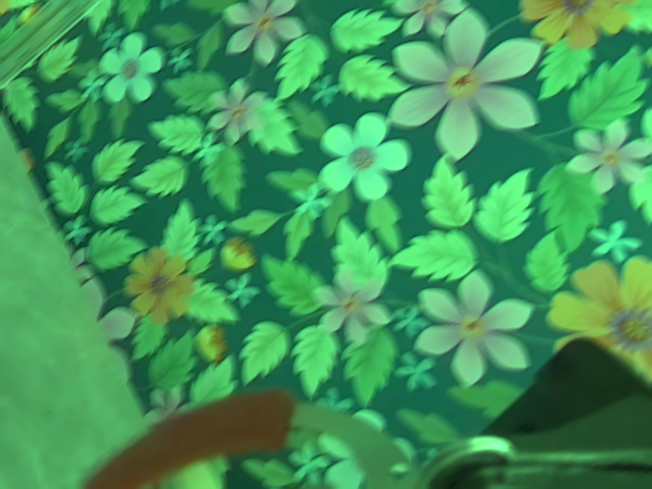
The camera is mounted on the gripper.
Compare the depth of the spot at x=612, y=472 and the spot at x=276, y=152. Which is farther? the spot at x=276, y=152
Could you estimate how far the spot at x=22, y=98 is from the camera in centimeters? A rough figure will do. 85 cm
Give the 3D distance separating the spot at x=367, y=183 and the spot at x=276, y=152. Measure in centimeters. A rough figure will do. 10 cm
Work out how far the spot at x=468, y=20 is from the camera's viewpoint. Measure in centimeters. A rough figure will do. 78 cm
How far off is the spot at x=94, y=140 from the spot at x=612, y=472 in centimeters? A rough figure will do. 75 cm
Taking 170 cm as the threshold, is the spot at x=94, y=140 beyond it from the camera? nope
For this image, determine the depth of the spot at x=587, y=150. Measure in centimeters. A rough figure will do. 76 cm
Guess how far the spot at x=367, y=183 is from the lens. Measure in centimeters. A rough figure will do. 78 cm
